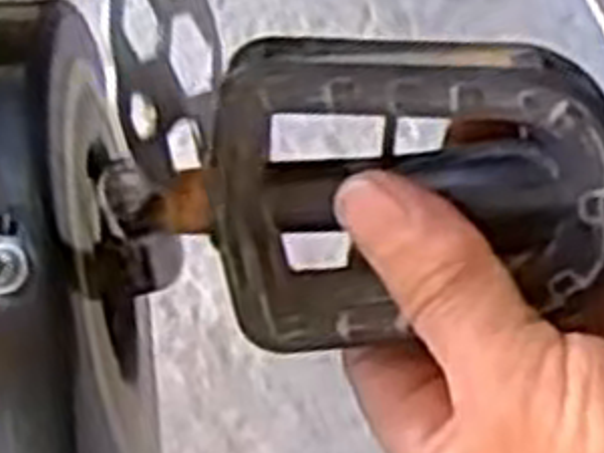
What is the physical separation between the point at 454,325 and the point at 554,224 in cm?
3.7

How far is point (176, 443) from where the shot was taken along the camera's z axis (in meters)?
0.56

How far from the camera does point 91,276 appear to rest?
0.38 meters

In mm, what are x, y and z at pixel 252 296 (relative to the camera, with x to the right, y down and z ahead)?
(-10, 15, 312)

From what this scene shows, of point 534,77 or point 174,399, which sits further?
point 174,399

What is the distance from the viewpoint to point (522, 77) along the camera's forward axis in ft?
0.96

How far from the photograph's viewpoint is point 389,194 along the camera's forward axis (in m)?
0.30

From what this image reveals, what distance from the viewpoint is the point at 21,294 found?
1.044 feet

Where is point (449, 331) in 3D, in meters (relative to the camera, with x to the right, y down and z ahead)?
(0.028, 0.020, 0.285)

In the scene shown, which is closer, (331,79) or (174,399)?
(331,79)

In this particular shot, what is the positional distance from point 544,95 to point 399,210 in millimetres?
37

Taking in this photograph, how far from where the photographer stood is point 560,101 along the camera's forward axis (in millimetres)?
292

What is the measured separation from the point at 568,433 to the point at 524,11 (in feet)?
1.22

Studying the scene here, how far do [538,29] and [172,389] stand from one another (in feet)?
0.68

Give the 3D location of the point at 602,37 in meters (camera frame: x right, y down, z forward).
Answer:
(0.120, -0.076, 0.590)

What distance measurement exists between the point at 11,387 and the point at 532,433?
0.12 meters

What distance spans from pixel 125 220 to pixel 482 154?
0.07m

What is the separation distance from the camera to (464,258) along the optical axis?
0.29 metres

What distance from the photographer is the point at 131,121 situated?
0.969 feet

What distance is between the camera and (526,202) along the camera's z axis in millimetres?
306
